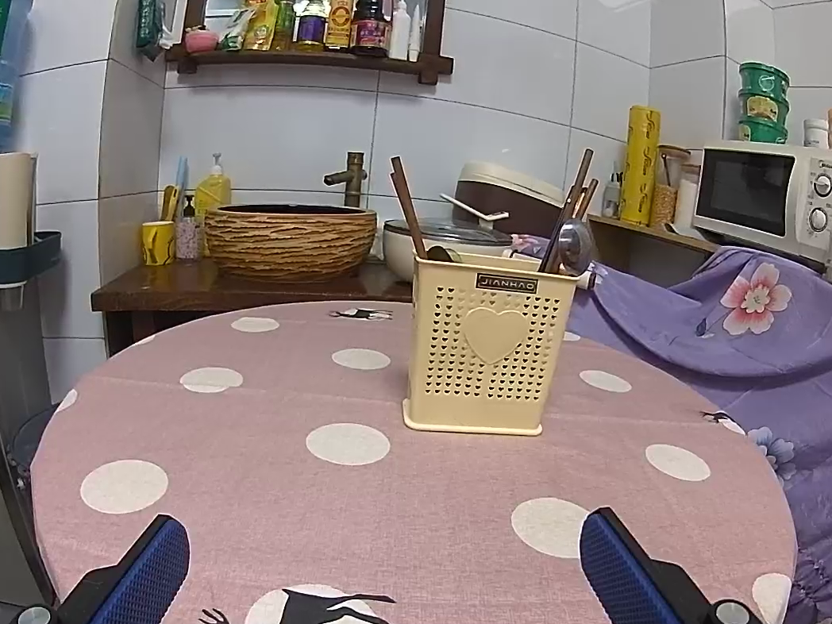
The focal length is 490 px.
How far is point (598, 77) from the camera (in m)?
1.221
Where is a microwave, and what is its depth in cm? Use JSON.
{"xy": [773, 198], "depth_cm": 76.5}
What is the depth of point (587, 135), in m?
1.295
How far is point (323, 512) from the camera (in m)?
0.323
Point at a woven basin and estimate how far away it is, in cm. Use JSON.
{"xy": [257, 240], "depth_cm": 88.4}
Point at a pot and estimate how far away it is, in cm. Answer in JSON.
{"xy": [473, 240], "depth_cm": 93.7}
